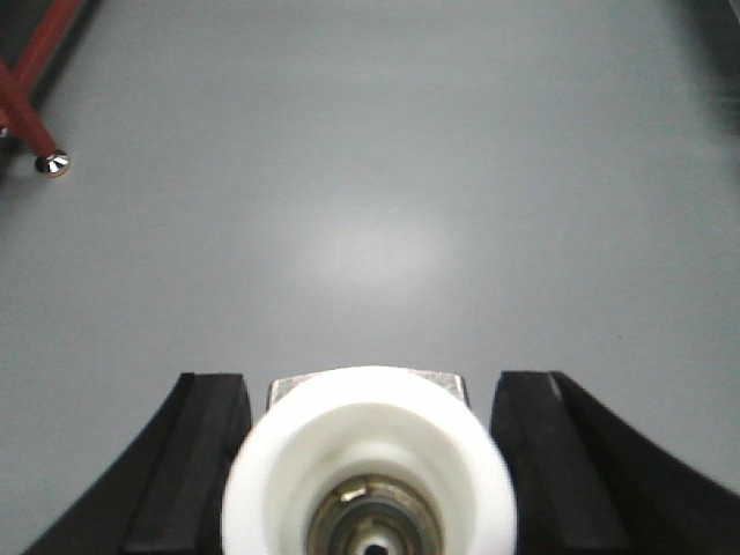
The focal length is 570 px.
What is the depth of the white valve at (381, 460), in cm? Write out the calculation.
Actual size ≈ 4.9 cm
Opposite edges: (235, 460), (502, 460)
Size in pixels = 502 − 235 = 267 px
Depth = focal length × actual size ÷ size in pixels = 570 × 4.9 ÷ 267 = 10.5 cm
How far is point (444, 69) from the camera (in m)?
1.542
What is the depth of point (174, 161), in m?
1.572
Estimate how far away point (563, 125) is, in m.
1.596
